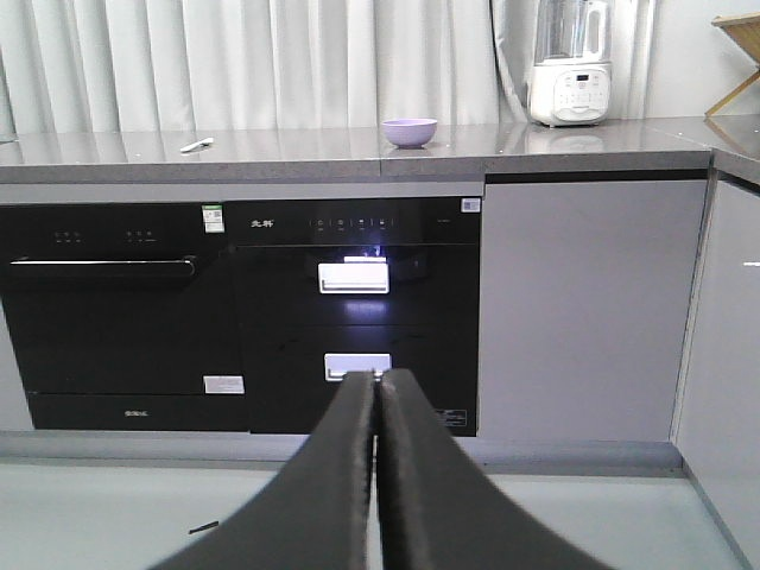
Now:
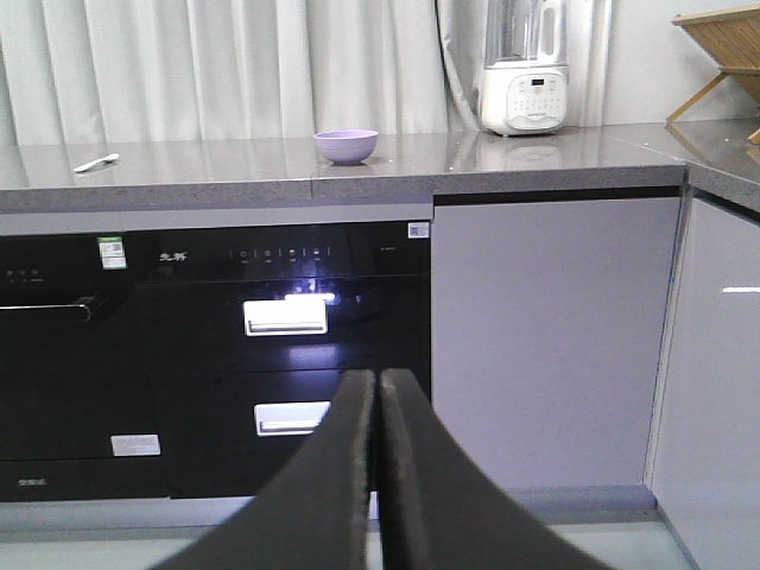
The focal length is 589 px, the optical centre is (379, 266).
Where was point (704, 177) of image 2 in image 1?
[728, 161]
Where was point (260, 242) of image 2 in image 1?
[335, 213]
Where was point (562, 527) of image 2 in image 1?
[595, 478]
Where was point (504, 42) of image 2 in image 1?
[552, 41]
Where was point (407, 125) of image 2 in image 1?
[462, 117]
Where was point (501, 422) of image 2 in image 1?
[540, 379]
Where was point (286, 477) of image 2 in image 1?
on the gripper
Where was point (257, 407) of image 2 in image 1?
[326, 356]
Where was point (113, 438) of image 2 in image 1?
[205, 378]
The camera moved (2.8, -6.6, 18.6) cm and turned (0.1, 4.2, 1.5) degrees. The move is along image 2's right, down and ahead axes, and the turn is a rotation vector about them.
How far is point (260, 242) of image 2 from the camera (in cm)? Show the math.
Same point in image 1: (335, 213)
Lens distortion: small
With the camera's turn undone = (335, 213) rotated by (-0.1, -4.2, -1.5) degrees = (290, 215)
Parallax in x = 290 - 260 = 30 px
Pixels from centre = 290 - 379 = -89 px
Depth = (focal length * move right - pixels from centre * move ahead) / parallax = (589 * 2.8 - (-89) * 18.6) / 30 = (1649.2 - (-1655.4)) / 30 = 3304.6 / 30 = 110.2 cm
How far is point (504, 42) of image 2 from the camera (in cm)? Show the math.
Same point in image 1: (552, 41)
Lens distortion: small
With the camera's turn undone = (552, 41) rotated by (-0.1, -4.2, -1.5) degrees = (500, 42)
Parallax in x = 500 - 504 = -4 px, too small to triangulate
Depth by eye ≈ 158.0 cm
